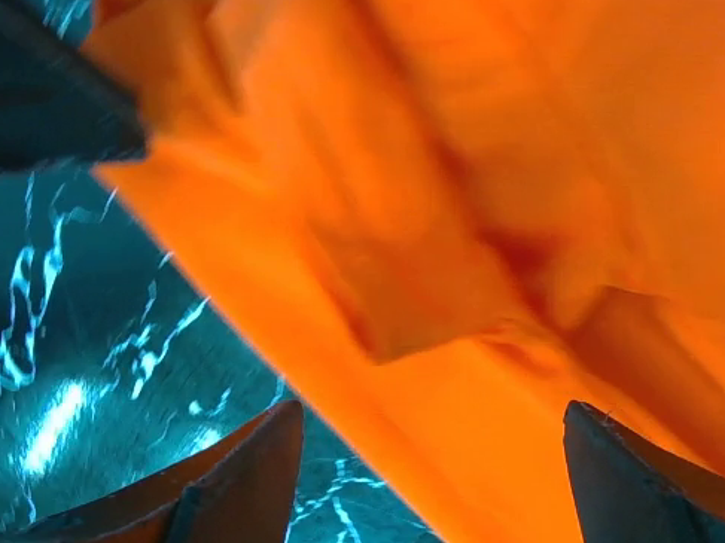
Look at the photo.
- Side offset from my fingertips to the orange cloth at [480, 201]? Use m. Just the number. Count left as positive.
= -0.016
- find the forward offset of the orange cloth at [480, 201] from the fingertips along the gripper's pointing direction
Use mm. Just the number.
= 77
